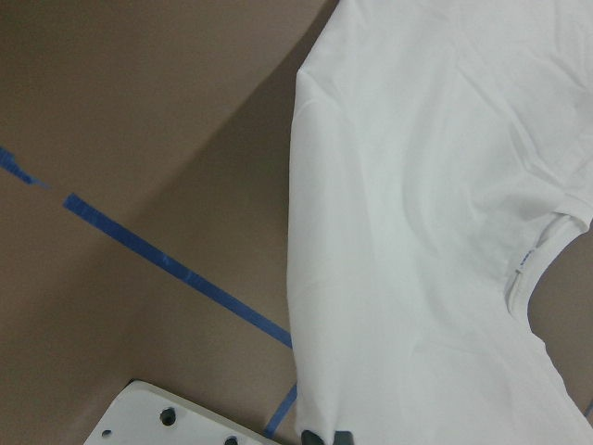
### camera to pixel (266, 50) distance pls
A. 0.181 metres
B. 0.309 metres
B

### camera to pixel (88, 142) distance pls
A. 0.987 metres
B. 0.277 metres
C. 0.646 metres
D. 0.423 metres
B

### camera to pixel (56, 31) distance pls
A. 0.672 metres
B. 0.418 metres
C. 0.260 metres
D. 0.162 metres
C

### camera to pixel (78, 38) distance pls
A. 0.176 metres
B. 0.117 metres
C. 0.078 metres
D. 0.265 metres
D

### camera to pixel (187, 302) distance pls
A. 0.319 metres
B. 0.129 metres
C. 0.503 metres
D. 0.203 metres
A

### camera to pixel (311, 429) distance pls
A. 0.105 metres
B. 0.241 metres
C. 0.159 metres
C

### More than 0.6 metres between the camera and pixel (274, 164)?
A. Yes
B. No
B

